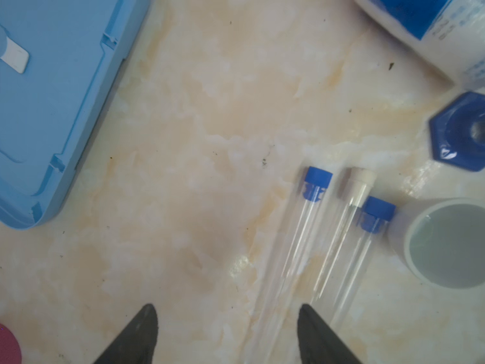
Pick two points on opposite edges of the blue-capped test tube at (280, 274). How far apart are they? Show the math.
True size ≈ 2.3 cm
Opposite edges: (266, 269), (297, 280)
Size in the image = sqrt((297 - 266)^2 + (280 - 269)^2) = 33 px
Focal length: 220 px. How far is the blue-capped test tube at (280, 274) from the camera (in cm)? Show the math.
Depth = focal length * true size / size in the image = 220 * 2.3 / 33 = 15.3 cm
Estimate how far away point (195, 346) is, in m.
0.184
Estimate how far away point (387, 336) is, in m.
0.151
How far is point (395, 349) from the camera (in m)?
0.151
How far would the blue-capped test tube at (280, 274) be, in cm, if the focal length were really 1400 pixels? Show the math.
Depth = focal length * true size / size in the image = 1400 * 2.3 / 33 = 97.6 cm
